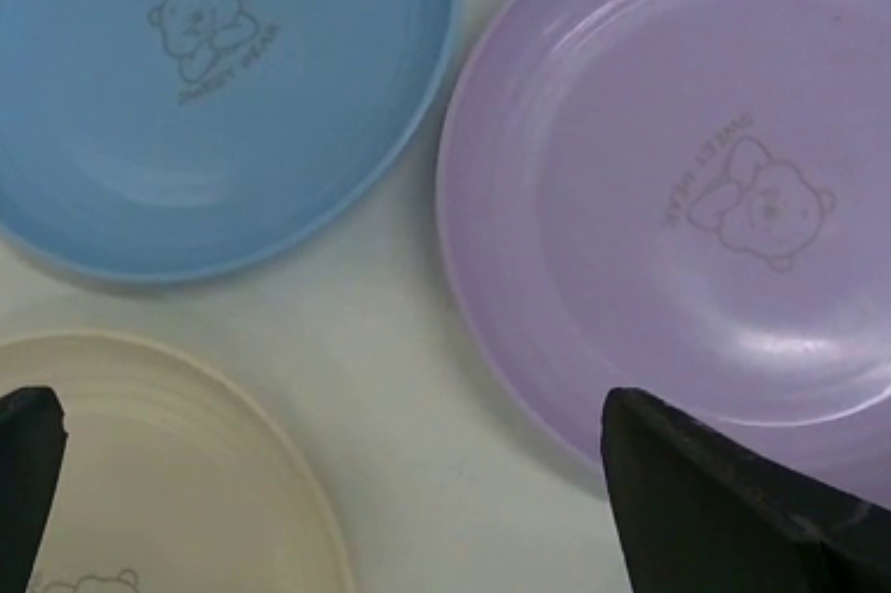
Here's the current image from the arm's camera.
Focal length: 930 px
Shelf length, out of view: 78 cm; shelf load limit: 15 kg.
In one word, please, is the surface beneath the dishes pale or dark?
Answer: Pale
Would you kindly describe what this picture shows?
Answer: Blue, purple and cream plates with bear drawings lie on a pale surface, with dark gripper fingers at the lower edges.
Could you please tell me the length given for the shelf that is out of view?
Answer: 78 cm
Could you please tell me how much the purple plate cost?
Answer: The photo can't show that.
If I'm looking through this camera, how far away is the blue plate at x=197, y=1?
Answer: About 33.6 centimetres
